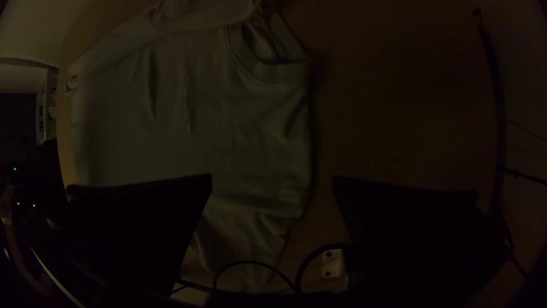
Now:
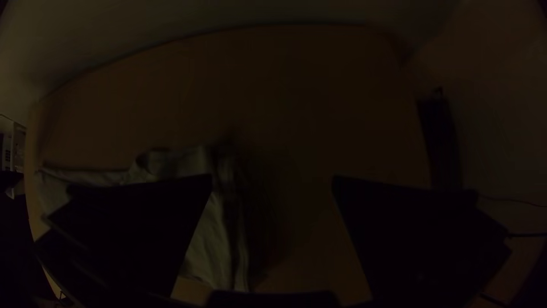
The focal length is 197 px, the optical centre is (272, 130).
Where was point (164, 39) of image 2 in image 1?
out of view
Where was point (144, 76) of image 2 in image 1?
out of view
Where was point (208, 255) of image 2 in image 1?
[235, 33]
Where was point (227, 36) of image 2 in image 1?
out of view
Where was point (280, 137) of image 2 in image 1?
out of view
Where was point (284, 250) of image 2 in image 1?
[325, 23]
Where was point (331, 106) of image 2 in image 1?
out of view
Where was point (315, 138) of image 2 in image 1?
out of view
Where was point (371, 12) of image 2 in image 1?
out of view
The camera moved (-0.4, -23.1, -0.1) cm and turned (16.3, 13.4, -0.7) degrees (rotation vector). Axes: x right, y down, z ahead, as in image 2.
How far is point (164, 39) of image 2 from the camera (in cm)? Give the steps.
In image 1: out of view, so can't triangulate
Depth by eye ≈ 32.8 cm
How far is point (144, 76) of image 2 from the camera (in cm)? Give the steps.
In image 1: out of view, so can't triangulate
Depth by eye ≈ 29.5 cm
